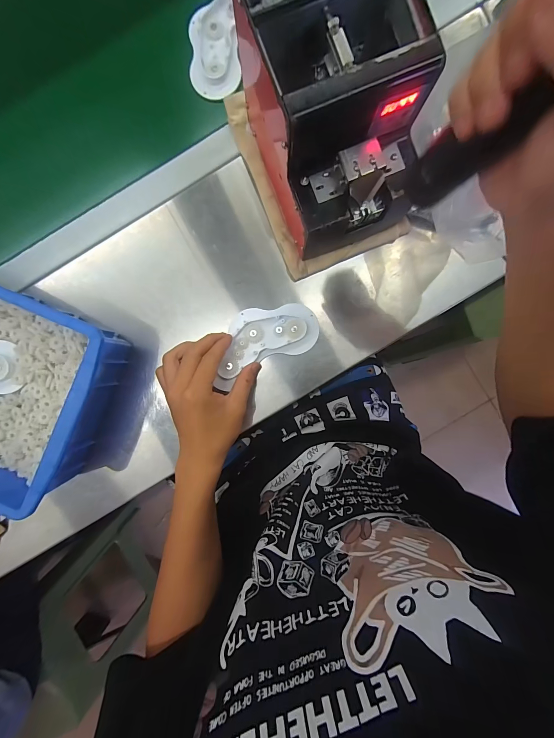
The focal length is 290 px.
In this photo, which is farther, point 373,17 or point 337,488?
point 337,488

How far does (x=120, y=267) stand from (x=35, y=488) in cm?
27.0

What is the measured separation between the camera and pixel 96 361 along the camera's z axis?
29.3 cm

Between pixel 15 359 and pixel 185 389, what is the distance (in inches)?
8.57

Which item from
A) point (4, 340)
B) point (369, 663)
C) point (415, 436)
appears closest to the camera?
point (369, 663)

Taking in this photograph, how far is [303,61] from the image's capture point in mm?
268

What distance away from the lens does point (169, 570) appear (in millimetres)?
340

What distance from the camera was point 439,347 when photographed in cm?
96.5

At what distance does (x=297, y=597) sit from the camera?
0.249 meters

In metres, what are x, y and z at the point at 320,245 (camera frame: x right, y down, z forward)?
(0.052, -0.148, 0.353)

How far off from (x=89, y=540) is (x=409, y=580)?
1.037 meters

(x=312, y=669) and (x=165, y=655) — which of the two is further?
(x=165, y=655)

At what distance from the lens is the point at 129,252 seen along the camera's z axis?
38.2 cm

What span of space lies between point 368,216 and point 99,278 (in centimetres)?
33.5

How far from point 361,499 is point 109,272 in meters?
0.429

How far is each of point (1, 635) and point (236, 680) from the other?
79.6 cm

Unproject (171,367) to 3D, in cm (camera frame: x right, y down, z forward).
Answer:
(-11.9, -0.1, 33.2)

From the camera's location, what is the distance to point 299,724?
0.174 meters

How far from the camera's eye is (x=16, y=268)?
38.3 cm

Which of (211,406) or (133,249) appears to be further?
(133,249)

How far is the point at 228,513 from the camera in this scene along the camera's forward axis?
0.474m

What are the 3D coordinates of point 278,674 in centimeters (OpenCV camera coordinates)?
(0.1, 20.6, 19.9)

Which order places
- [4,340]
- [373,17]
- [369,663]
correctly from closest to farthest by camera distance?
[369,663] < [373,17] < [4,340]
